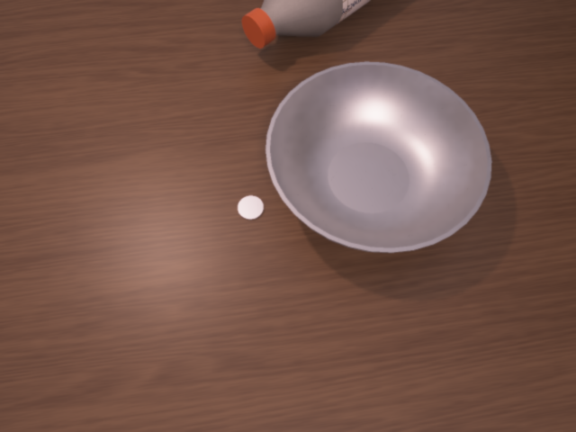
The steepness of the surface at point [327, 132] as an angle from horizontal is 32°.
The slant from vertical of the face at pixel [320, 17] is 7°.
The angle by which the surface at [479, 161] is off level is 69°.
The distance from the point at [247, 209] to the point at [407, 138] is 146 mm.
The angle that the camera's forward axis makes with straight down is 25°.
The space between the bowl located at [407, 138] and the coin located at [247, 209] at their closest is 28 mm.
